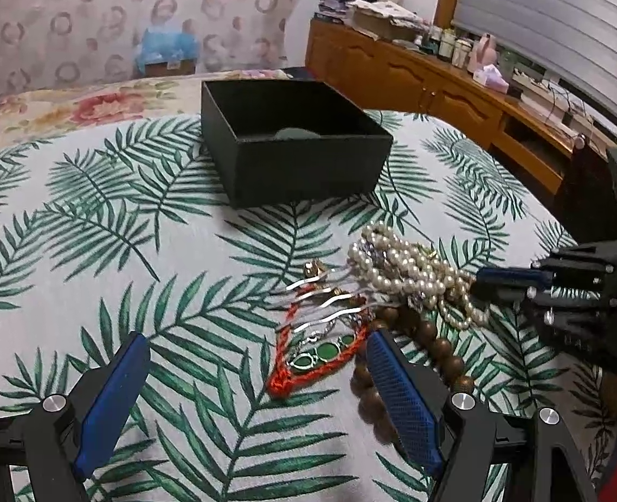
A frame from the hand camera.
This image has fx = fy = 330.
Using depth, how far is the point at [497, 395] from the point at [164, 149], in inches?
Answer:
Going straight from the point at [497, 395] to the point at [164, 149] covers 13.0 in.
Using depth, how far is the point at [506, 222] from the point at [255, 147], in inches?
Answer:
Going straight from the point at [506, 222] to the point at [255, 147] covers 10.8 in.
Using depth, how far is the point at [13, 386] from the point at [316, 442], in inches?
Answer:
Going straight from the point at [13, 386] to the point at [316, 442] covers 6.2 in.
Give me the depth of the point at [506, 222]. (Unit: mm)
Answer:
The point at [506, 222] is at a depth of 314 mm.
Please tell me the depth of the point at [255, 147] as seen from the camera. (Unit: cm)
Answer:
The range from the camera to the point at [255, 147] is 20.3 cm.
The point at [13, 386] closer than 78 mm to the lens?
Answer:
no
